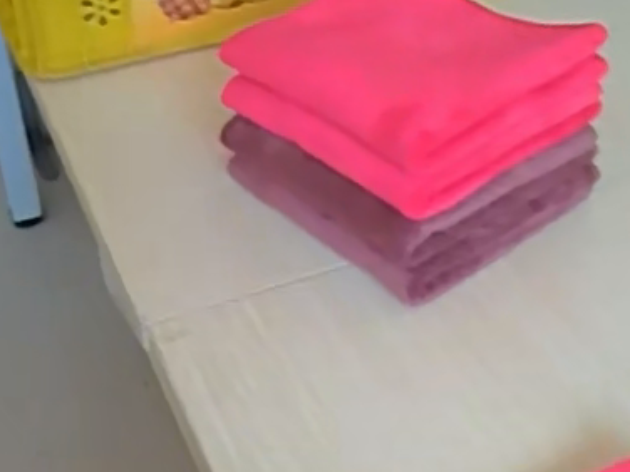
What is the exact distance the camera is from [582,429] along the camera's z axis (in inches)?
19.07

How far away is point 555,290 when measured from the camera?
559 mm

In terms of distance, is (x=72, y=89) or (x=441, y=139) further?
(x=72, y=89)

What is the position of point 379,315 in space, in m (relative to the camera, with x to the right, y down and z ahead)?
(0.035, 0.043, 0.552)

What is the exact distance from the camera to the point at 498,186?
0.554 m

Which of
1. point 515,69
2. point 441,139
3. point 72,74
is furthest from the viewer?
point 72,74

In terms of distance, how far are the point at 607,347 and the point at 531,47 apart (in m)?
0.173

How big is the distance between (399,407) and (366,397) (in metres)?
0.018

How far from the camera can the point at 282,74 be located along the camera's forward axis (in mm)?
567

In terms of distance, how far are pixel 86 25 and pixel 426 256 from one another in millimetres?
357

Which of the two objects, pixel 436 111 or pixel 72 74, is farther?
pixel 72 74

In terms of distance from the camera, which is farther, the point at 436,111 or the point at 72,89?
the point at 72,89

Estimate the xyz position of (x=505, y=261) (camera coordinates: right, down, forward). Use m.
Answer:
(0.111, 0.014, 0.586)

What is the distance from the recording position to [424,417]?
49.3cm

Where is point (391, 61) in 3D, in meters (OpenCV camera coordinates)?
(0.043, -0.099, 0.554)

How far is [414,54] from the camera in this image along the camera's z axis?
0.560m

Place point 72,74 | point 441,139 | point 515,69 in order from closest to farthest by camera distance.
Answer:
point 441,139, point 515,69, point 72,74

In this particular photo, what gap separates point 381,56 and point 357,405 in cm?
19.6

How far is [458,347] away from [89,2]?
0.394m

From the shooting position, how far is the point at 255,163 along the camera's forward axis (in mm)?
616

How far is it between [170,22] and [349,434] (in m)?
0.418

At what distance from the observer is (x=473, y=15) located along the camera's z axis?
603 millimetres

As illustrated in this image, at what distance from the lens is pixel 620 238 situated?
1.960ft
